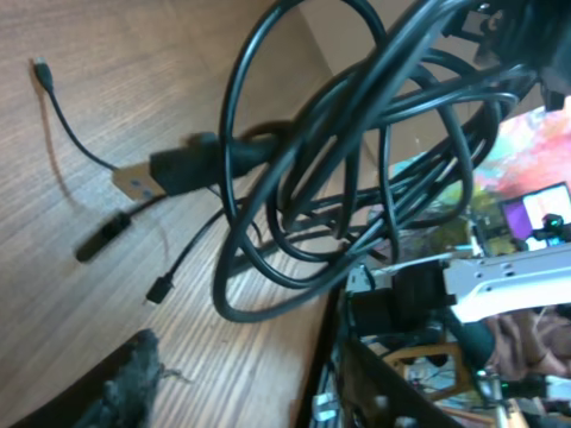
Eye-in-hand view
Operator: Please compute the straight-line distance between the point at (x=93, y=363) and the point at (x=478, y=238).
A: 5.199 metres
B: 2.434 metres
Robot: B: 2.434 metres
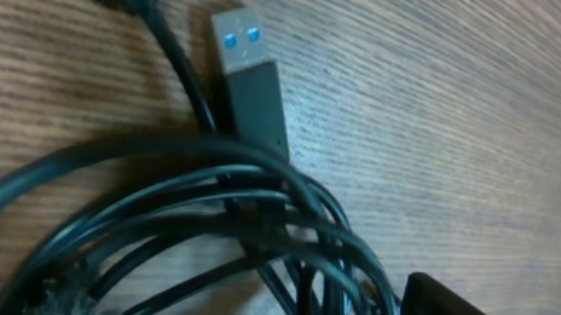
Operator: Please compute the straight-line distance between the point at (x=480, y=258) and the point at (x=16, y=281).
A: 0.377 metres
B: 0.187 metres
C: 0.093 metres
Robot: B: 0.187 metres
